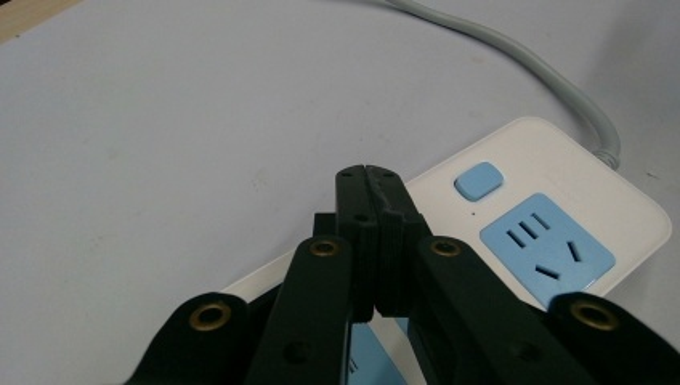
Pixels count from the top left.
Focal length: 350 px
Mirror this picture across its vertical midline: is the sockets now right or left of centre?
Left.

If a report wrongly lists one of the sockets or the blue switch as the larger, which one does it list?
The blue switch.

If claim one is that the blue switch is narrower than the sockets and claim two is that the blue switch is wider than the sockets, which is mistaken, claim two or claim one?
Claim two.

